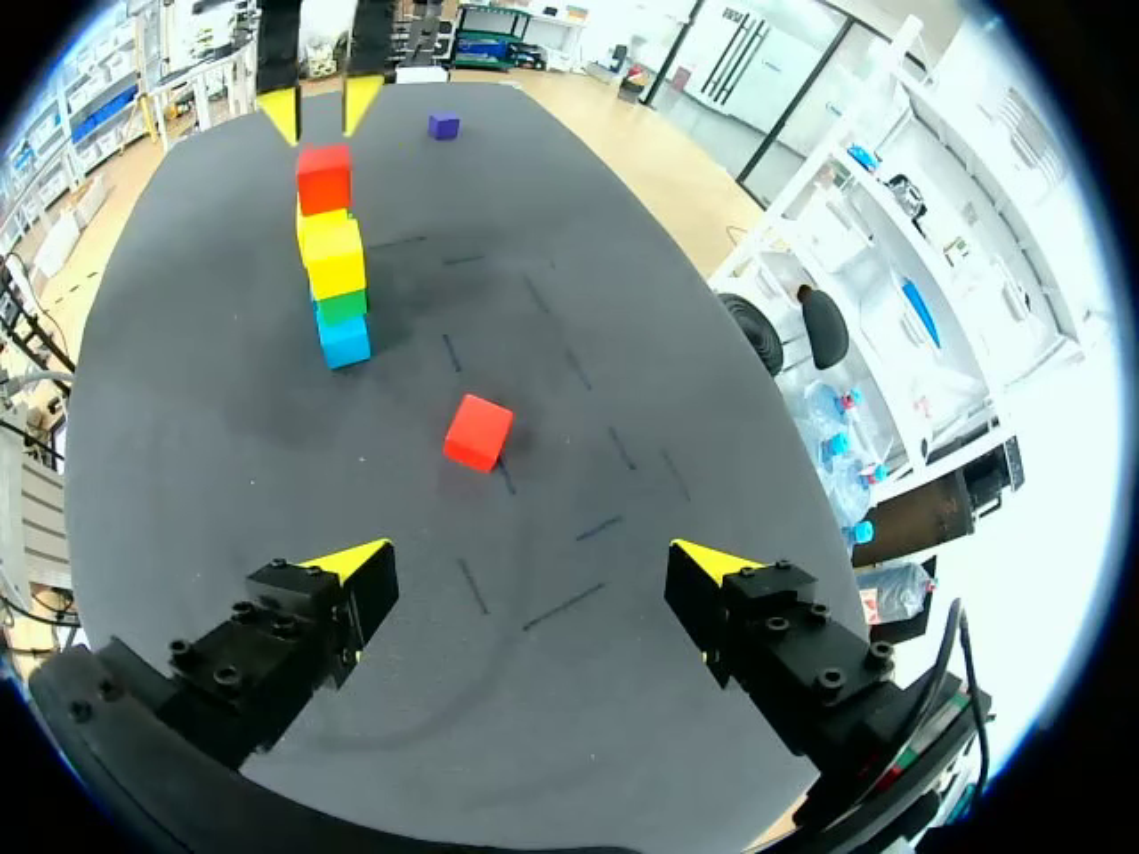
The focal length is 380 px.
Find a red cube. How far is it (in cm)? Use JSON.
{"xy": [476, 436], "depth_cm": 20.2}
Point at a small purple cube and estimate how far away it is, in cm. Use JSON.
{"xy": [445, 123], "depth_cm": 35.3}
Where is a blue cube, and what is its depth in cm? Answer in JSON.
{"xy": [346, 346], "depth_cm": 20.9}
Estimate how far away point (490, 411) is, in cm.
21.0
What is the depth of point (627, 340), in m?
0.302
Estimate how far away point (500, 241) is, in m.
0.312
